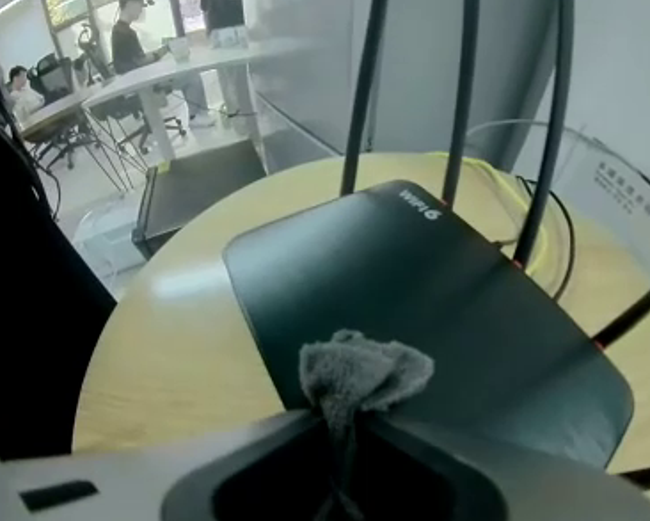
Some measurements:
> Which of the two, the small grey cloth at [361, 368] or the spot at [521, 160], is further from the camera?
spot at [521, 160]
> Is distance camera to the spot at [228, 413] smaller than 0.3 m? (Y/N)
Y.
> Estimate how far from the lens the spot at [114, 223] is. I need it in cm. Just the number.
105.0
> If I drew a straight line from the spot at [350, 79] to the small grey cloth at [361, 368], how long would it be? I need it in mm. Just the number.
376
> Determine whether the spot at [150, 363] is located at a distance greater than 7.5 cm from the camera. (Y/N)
Y.
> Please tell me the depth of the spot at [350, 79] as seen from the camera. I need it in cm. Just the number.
33.3
